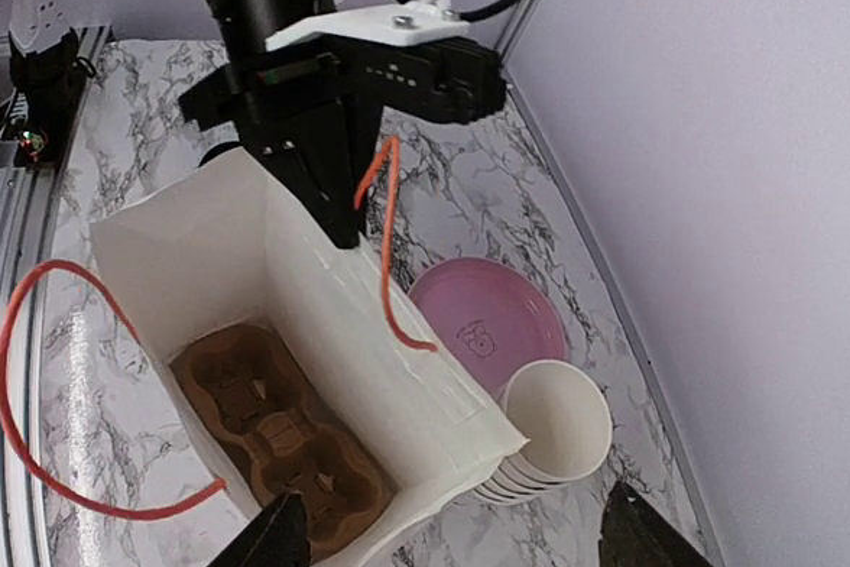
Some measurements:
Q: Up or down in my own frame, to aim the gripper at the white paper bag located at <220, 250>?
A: In the gripper's frame, pointing straight at the white paper bag located at <220, 250> requires the gripper to move down.
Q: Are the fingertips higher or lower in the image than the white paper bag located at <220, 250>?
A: In the image, the fingertips appear lower than the white paper bag located at <220, 250>.
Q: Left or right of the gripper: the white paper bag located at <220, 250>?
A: Easy: left.
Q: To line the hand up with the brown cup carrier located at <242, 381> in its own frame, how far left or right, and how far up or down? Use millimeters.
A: Go 191 mm to the left and 192 mm down.
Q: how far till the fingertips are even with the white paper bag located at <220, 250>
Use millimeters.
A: Roughly 223 mm ahead of the tips.
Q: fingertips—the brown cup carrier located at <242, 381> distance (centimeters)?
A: Close to 38.4 cm.
